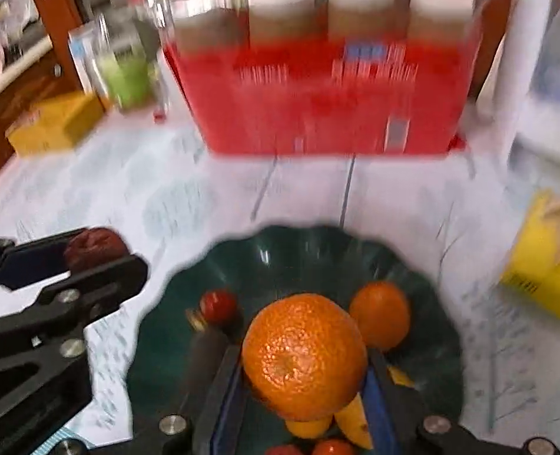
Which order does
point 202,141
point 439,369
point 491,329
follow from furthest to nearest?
point 202,141 > point 491,329 > point 439,369

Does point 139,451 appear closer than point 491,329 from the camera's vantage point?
Yes

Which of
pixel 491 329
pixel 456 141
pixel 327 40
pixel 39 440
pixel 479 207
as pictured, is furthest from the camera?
pixel 456 141

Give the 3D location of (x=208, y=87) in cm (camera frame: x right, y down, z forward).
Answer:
(-6.7, -13.1, 31.3)

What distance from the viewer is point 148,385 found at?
23.6 cm

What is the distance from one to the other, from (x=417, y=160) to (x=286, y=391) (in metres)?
0.33

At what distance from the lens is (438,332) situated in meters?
0.23

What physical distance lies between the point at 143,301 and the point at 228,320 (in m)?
0.10

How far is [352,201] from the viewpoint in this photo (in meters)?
0.34

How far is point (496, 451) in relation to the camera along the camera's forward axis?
0.06 meters

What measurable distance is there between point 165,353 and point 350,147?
0.27m

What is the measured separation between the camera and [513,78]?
0.26m

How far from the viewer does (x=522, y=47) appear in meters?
0.23

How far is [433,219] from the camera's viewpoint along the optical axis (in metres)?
0.31

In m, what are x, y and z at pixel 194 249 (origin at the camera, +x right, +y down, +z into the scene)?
(-0.081, 0.019, 0.334)

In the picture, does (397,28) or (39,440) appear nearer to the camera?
(39,440)

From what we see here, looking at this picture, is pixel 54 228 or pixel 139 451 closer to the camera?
pixel 139 451

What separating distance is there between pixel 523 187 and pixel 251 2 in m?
0.32

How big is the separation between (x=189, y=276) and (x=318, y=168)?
0.582 ft

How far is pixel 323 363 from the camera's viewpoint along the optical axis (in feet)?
0.32

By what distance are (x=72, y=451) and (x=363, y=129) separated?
1.123 feet

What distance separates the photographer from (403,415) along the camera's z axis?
7.7cm

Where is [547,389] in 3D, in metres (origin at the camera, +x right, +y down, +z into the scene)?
(0.203, 0.119, 0.197)
